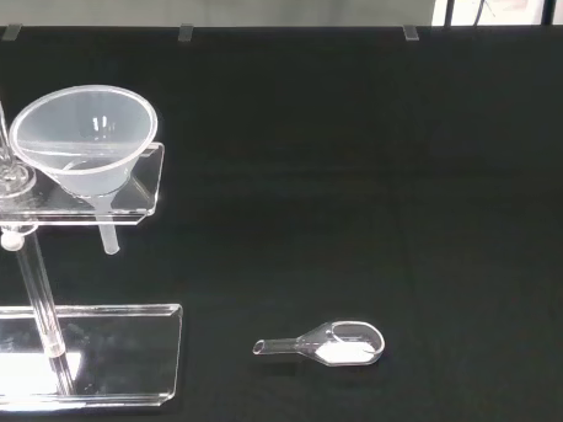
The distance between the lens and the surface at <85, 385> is 589 millimetres.
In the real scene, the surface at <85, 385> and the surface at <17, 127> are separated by 223 millimetres, point to point.
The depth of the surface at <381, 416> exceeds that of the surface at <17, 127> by 104 millimetres.
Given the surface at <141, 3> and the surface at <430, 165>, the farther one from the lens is the surface at <141, 3>.
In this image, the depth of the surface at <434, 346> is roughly 625 millimetres.
